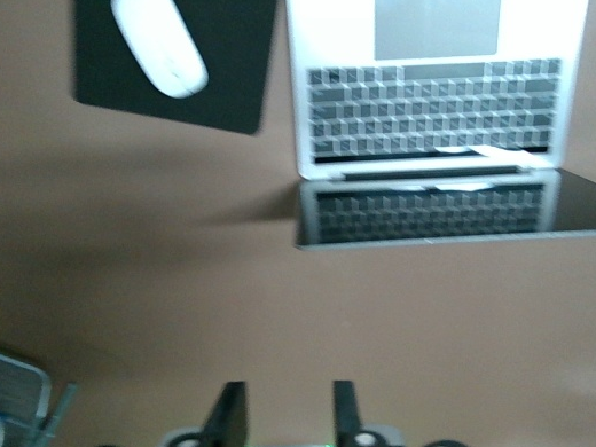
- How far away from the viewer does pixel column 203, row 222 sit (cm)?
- 54.1 cm
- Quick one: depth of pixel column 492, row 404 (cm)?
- 62.6 cm
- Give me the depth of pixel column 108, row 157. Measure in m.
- 0.517 m
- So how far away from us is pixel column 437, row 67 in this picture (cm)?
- 47.1 cm
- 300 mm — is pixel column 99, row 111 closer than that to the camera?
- no
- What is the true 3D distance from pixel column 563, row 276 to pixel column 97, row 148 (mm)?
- 591 mm
